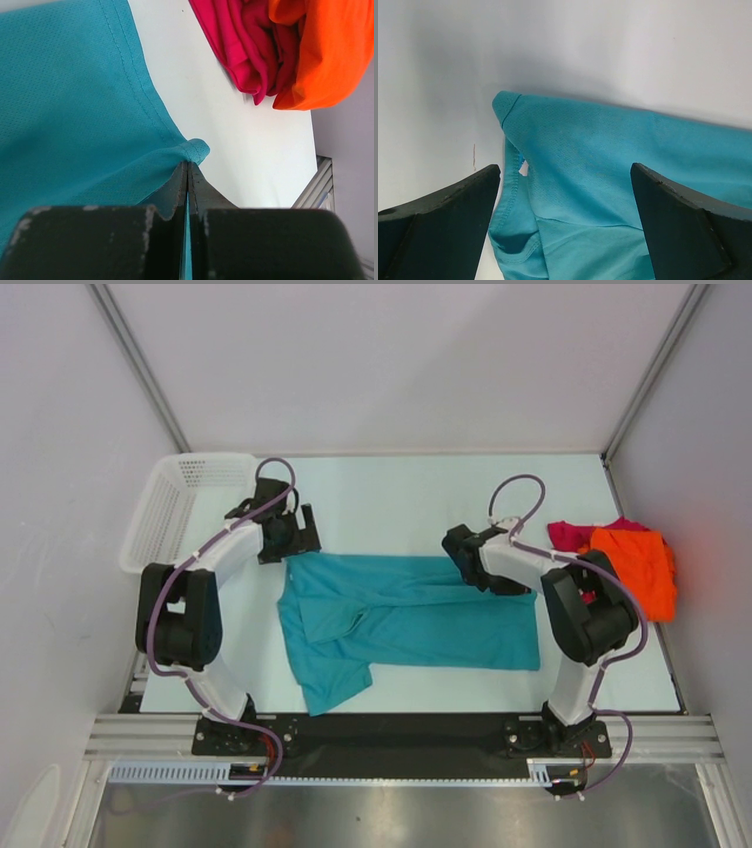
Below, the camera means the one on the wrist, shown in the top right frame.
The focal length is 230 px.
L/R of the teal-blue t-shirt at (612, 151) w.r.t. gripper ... Right.
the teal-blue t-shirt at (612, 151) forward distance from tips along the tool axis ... 39 millimeters.
